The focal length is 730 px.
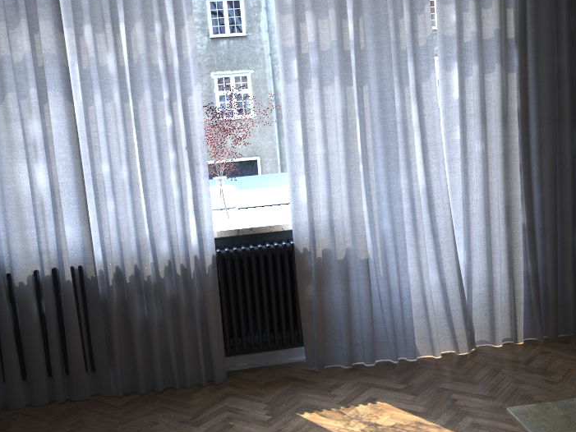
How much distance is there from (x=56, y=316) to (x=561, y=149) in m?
2.98

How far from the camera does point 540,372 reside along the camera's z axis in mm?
3850

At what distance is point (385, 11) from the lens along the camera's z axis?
12.7ft

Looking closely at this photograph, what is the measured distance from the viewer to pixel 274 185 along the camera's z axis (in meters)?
4.38

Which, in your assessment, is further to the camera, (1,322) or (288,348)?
(288,348)

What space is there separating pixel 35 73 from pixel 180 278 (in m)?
1.29

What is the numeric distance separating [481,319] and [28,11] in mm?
3001

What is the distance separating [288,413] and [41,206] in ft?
5.46

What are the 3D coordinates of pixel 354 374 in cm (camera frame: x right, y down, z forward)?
(37, 88, 404)

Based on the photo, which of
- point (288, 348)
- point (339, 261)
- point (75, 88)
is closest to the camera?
point (75, 88)

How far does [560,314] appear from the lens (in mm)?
4349

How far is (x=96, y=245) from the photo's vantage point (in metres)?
3.88

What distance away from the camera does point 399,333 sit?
4194mm

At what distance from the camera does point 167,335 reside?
3.96 meters

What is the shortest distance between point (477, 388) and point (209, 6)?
2559mm

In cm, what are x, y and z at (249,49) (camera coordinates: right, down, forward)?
(-22, -97, 424)

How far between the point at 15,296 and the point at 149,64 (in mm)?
1413

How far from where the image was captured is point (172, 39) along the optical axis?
3.81m

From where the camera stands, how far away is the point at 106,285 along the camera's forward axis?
388 centimetres

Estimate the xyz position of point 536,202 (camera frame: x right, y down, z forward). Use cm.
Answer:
(144, -8, 420)

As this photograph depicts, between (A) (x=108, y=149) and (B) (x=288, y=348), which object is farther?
(B) (x=288, y=348)

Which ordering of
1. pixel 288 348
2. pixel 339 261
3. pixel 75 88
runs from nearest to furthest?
pixel 75 88
pixel 339 261
pixel 288 348

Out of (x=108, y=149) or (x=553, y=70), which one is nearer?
(x=108, y=149)
